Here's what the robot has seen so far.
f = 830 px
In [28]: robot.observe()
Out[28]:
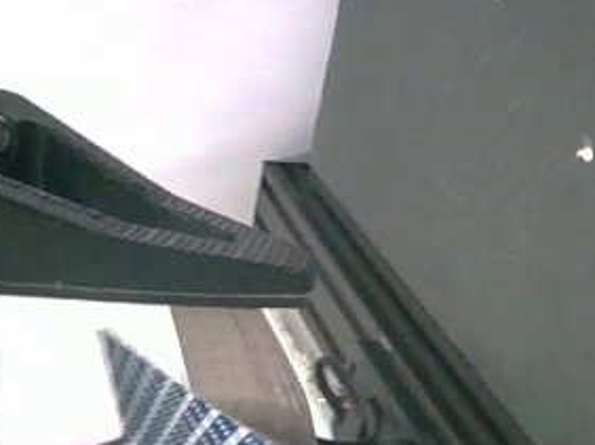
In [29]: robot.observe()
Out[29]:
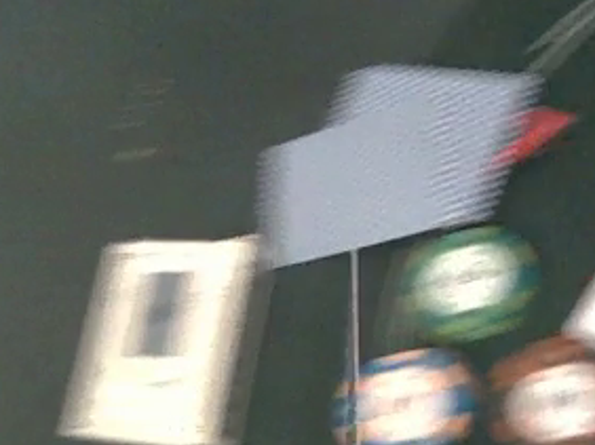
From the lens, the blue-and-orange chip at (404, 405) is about 294 mm away.
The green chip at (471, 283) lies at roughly 305 mm from the camera.
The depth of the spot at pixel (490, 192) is 331 mm.
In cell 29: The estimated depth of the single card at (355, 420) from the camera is 307 mm.
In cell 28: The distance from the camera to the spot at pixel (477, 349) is 356 mm.
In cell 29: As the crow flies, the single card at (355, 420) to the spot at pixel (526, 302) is 78 mm.
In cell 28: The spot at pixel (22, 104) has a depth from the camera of 166 mm.
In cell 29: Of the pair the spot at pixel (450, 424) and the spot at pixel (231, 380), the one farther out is the spot at pixel (231, 380).
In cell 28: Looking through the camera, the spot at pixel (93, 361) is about 648 mm away.
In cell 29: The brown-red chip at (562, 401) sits 276 mm from the camera.
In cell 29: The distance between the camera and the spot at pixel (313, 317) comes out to 347 mm.
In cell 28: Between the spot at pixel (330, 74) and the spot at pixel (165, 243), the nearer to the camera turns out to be the spot at pixel (165, 243).
